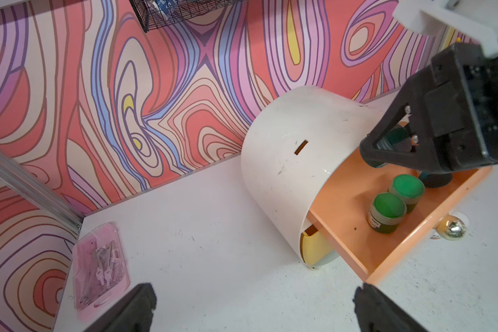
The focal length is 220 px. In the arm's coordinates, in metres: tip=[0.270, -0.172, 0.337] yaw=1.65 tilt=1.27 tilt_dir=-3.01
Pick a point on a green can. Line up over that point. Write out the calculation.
Green can: at (388, 208)
Spot straight below the gripper: below the picture
Error right in the picture ≈ 0.131 m
Error up in the picture ≈ 0.113 m
Picture right, in the arm's axes = (cos(yaw), sin(yaw)) = (cos(1.65), sin(1.65)) = (-0.079, 0.997)
Picture up, in the arm's axes = (-sin(yaw), cos(yaw)) = (-0.997, -0.079)
Move = error right * picture right + error up * picture up = 0.131 * (-0.079, 0.997) + 0.113 * (-0.997, -0.079) = (-0.123, 0.122) m
Target = tip + move = (0.270, -0.172) + (-0.123, 0.122) = (0.147, -0.050) m
Length of the move = sqrt((-0.123)^2 + 0.122^2) = 0.173 m
Lined up already (within 0.02 m)? 0.173 >= 0.02, so no
